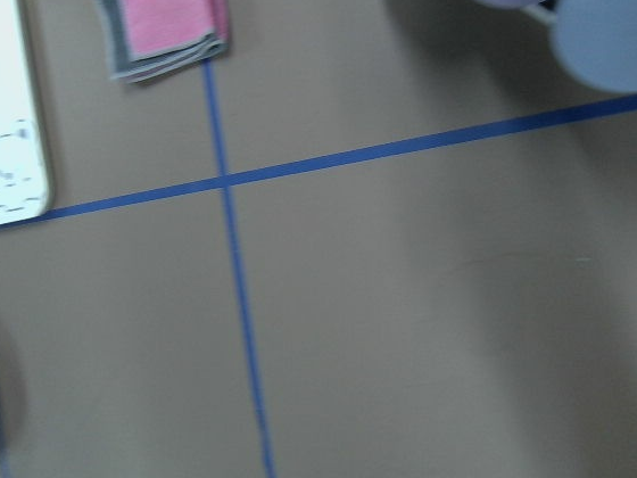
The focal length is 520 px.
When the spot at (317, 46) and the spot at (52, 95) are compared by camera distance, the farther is the spot at (52, 95).
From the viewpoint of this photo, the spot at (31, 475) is 62 cm away.
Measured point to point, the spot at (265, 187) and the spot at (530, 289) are 23 cm apart.
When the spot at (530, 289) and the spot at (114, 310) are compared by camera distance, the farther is the spot at (114, 310).
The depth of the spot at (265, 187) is 46 cm.
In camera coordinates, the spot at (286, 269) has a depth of 46 cm.
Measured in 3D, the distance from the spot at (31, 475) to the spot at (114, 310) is 26 cm.
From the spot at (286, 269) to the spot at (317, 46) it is 19 cm.
